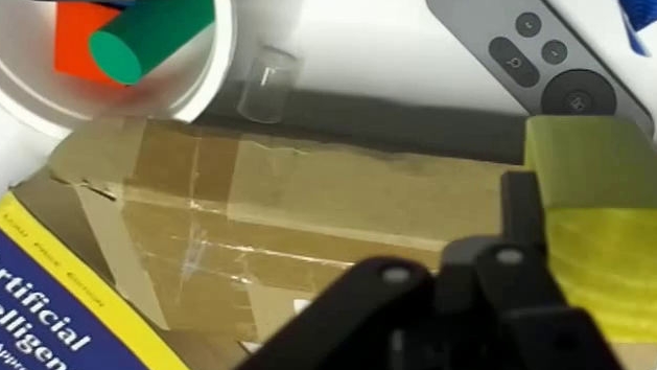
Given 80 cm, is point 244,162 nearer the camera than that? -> Yes
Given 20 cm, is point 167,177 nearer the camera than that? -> No
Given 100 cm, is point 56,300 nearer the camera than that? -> Yes
